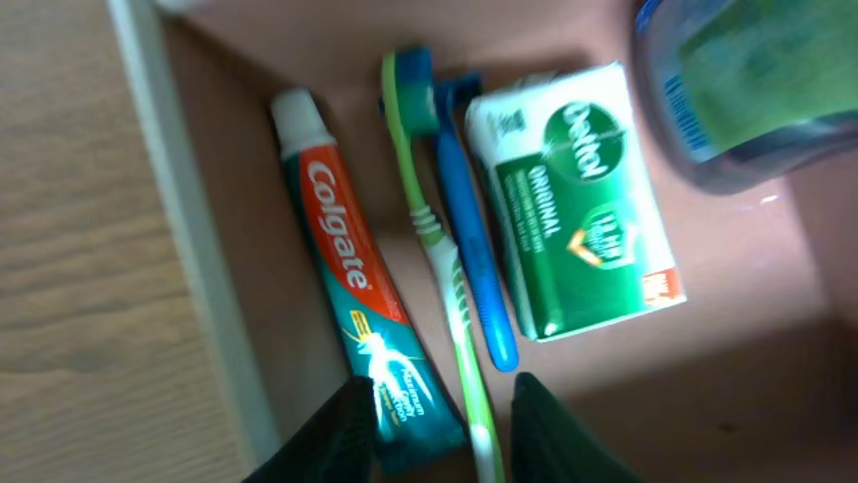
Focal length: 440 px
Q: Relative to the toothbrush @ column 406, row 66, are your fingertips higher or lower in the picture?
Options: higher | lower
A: lower
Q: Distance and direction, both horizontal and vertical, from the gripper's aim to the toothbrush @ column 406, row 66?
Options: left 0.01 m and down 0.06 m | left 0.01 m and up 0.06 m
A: left 0.01 m and up 0.06 m
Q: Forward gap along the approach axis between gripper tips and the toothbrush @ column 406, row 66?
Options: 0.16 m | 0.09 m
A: 0.09 m
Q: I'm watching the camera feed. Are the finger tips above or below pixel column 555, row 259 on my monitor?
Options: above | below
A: below
